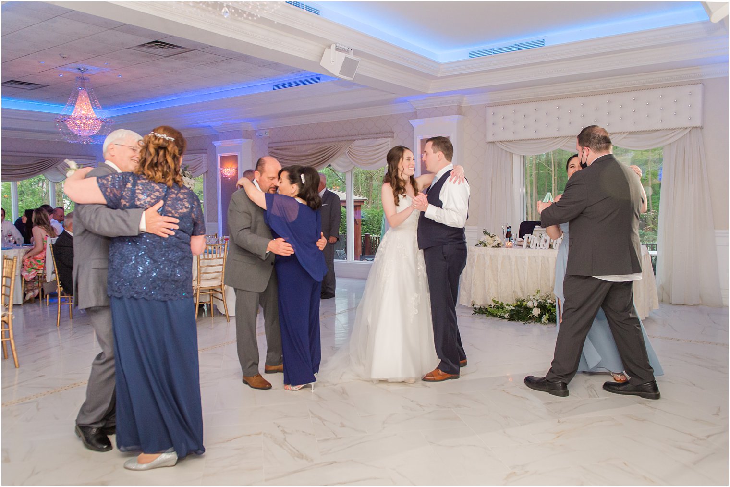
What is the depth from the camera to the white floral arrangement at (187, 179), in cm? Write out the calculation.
Opposite edges: (182, 166), (192, 190)
Physical size across the line of sight ≈ 33.0 cm
Size in the image = √((192 - 182)² + (190 - 166)²) = 26 px
Focal length ≈ 560 px
Depth = focal length · physical size / size in the image = 560 · 33.0 / 26 = 710.8 cm
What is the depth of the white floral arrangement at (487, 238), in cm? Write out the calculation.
Opposite edges: (475, 244), (502, 246)
Physical size across the line of sight ≈ 34.3 cm
Size in the image = √((502 - 475)² + (246 - 244)²) = 27 px
Depth = focal length · physical size / size in the image = 560 · 34.3 / 27 = 711.4 cm
